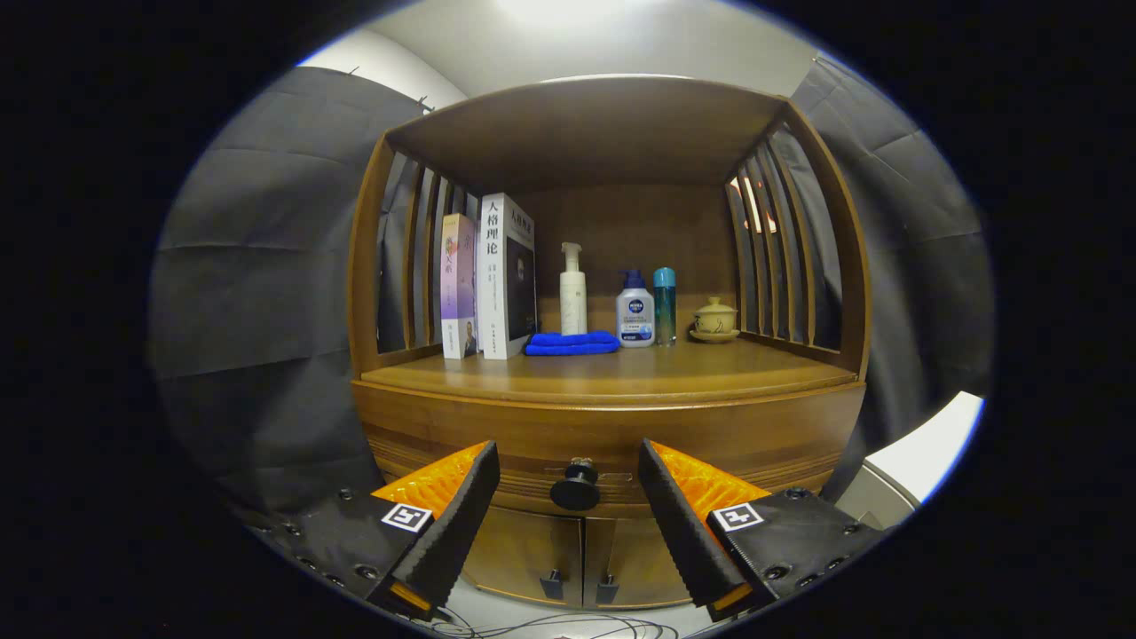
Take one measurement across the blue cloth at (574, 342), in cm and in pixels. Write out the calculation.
Actual size ≈ 13.0 cm
Edges: (526, 345), (617, 341)
Size in the image = √((617 − 526)² + (345 − 341)²) = 91 px
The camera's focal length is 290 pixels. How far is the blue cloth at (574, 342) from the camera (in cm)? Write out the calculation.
Depth = focal length × actual size / size in the image = 290 × 13.0 / 91 = 41.4 cm
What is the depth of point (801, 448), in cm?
19.1
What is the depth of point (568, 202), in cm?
55.0
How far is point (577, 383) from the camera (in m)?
0.263
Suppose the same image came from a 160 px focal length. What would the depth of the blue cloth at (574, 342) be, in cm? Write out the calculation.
Depth = focal length × actual size / size in the image = 160 × 13.0 / 91 = 22.9 cm
